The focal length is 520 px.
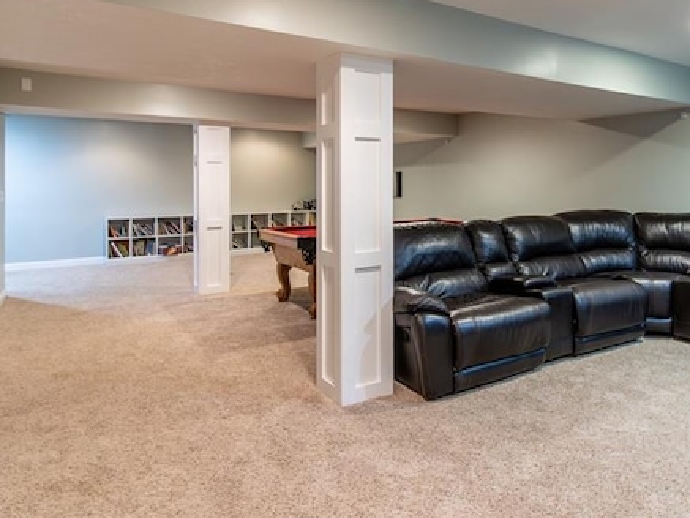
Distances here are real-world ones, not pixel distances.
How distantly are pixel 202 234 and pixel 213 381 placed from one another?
3351mm

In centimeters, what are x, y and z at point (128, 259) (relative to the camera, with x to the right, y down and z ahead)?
(-363, -1, 930)

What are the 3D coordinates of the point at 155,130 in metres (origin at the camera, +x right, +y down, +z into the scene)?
(-3.28, -2.28, 9.40)

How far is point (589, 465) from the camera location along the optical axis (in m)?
2.38

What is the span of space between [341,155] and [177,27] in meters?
1.06

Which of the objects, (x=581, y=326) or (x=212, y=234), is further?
(x=212, y=234)

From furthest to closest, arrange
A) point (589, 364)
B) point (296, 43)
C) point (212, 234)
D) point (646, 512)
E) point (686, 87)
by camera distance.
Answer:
point (212, 234)
point (686, 87)
point (589, 364)
point (296, 43)
point (646, 512)

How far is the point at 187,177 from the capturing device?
9771 millimetres

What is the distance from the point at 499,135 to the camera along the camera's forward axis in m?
7.65

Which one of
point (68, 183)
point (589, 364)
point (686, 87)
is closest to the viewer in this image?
point (589, 364)

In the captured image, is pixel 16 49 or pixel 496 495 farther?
pixel 16 49

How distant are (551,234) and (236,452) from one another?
333 cm

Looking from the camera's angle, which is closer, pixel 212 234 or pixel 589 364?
pixel 589 364

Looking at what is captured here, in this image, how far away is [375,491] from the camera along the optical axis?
2.29 meters

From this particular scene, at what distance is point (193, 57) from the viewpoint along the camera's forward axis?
328 centimetres

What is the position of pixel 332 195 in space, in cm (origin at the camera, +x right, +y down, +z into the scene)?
(-7, -40, 320)

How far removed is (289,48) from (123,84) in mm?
3362

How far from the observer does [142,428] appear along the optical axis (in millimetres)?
3016

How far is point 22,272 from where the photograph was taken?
27.5 feet

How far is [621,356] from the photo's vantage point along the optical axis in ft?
12.8

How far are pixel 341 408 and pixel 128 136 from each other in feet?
25.1

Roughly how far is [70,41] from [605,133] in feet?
18.3

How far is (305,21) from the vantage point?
2.70 meters
